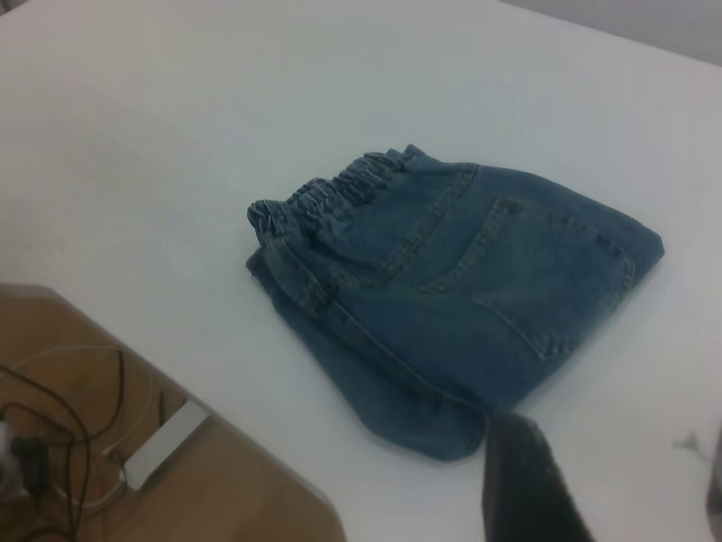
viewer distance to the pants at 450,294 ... 0.512 m
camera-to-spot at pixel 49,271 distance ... 0.591 m
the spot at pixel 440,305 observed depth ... 0.504 m
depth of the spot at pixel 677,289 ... 0.518 m
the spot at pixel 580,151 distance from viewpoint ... 0.618 m
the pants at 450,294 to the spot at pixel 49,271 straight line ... 0.343 m
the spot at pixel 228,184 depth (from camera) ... 0.636 m
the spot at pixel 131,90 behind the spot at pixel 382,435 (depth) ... 0.282 m
